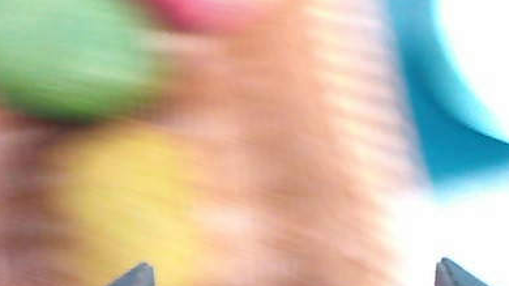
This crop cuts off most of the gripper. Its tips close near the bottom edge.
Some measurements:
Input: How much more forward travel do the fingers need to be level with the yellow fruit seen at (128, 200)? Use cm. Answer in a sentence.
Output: Ignoring sideways offset, the yellow fruit seen at (128, 200) is ahead of the fingertips along the gripper's pointing direction by 8.6 cm.
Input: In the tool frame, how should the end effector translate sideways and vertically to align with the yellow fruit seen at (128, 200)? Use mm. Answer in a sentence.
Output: The sideways and vertical offset from the gripper's axis to the yellow fruit seen at (128, 200) is 61 mm left and 25 mm down.
